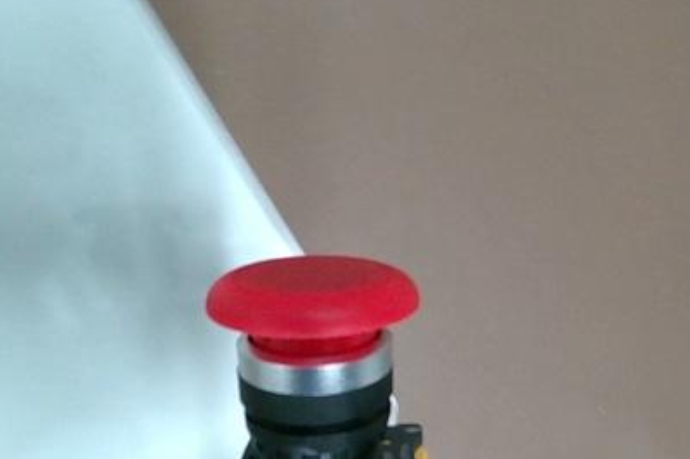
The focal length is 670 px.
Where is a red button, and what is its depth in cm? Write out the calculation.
Pixel: (305, 307)
Edge pixels: (207, 309), (416, 309)
Apparent span = 416 - 207 = 209 px
Actual span: about 3.8 cm
Depth = focal length * actual span / apparent span = 670 * 3.8 / 209 = 12.2 cm
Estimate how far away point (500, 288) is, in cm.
43.9
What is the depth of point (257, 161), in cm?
40.3
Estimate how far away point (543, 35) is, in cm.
43.2
